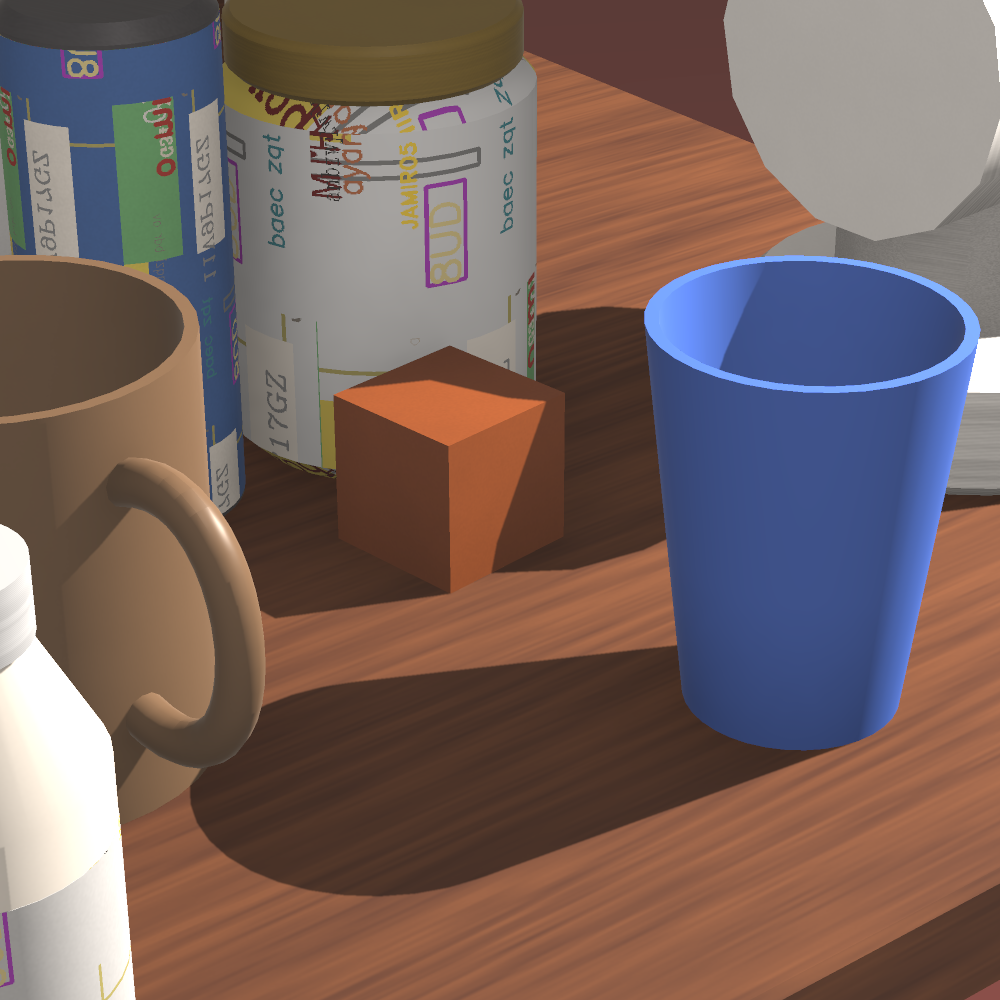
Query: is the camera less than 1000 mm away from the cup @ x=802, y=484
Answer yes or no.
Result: Yes.
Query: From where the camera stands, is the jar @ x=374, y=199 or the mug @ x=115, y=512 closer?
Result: The mug.
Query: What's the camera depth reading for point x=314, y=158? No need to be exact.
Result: 639 mm.
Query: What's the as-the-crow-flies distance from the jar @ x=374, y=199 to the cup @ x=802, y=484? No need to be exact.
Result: 158 mm.
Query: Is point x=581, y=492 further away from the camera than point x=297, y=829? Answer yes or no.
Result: Yes.
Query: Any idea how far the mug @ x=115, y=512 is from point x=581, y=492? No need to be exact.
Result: 188 mm.
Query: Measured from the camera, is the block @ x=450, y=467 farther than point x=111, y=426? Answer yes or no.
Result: Yes.
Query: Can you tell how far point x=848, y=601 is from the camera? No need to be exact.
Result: 552 mm.
